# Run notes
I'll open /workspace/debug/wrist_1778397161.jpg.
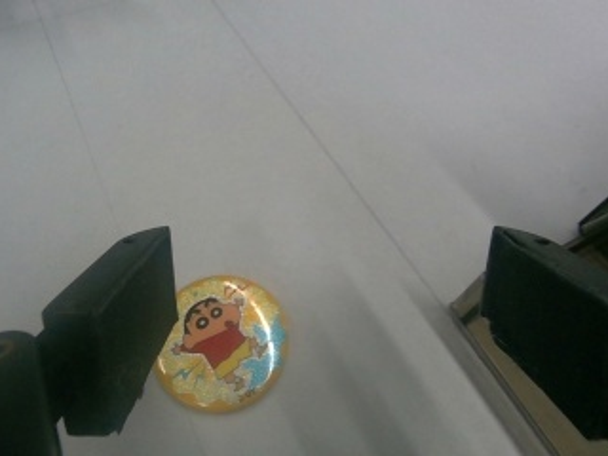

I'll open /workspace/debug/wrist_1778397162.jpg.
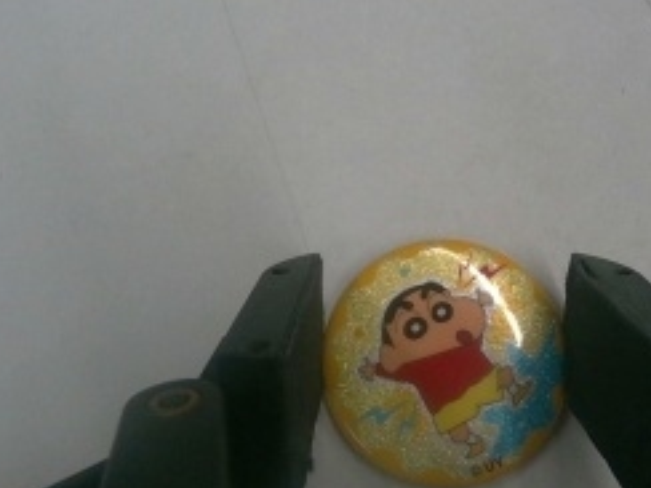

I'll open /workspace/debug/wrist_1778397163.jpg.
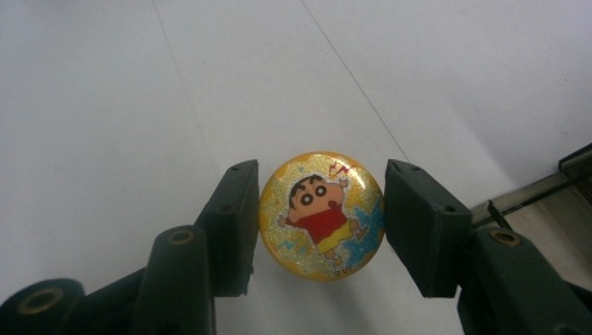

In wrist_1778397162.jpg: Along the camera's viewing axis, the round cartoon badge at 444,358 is 85 mm out.
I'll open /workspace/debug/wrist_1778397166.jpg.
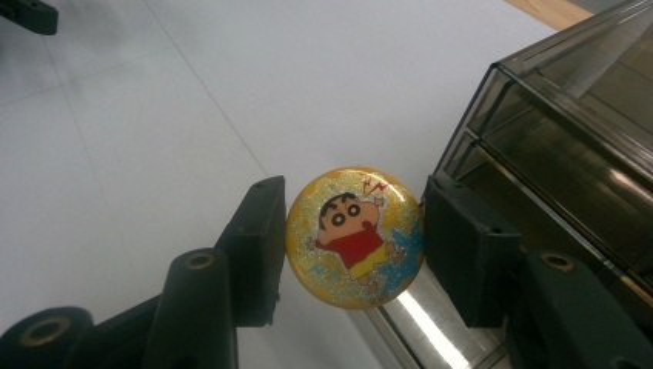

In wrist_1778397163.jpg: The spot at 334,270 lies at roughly 83 mm from the camera.
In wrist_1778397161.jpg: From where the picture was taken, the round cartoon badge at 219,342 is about 130 mm away.
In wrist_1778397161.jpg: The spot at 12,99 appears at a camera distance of 189 mm.
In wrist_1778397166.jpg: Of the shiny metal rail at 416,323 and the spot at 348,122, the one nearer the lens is the shiny metal rail at 416,323.
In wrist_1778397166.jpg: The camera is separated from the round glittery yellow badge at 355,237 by 85 mm.
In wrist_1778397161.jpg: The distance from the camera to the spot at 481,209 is 171 mm.
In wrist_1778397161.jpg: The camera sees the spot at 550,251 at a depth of 84 mm.
